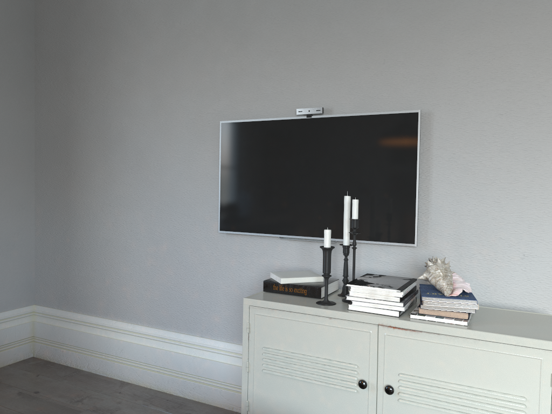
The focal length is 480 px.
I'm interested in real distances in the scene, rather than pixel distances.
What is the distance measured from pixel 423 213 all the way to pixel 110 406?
196 centimetres

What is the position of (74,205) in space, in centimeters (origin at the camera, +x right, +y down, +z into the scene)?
(-135, 1, 319)

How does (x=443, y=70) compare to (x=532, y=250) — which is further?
(x=443, y=70)

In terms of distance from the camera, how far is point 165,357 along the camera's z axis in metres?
2.81

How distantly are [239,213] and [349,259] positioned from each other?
0.64 m

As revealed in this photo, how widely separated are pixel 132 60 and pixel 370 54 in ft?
4.90

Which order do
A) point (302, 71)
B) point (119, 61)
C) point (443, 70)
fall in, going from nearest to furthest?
point (443, 70), point (302, 71), point (119, 61)

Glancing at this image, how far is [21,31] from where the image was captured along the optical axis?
325 cm

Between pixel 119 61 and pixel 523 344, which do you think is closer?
pixel 523 344

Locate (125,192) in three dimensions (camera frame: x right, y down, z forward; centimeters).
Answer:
(-94, -7, 298)

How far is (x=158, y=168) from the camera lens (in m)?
2.85

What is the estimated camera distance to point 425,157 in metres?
2.15

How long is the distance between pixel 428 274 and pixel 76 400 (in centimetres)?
210

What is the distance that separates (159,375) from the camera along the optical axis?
283 cm

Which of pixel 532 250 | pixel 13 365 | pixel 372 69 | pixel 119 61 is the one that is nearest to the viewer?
pixel 532 250

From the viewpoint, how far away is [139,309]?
2.95 metres

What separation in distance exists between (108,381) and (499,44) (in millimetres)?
2809

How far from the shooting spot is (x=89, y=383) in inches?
115

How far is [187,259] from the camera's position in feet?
9.10

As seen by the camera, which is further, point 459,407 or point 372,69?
point 372,69

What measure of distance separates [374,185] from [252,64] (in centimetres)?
93

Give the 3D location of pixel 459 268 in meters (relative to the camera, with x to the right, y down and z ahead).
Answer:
(0.80, 0.28, 2.09)

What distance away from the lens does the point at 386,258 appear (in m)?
2.24
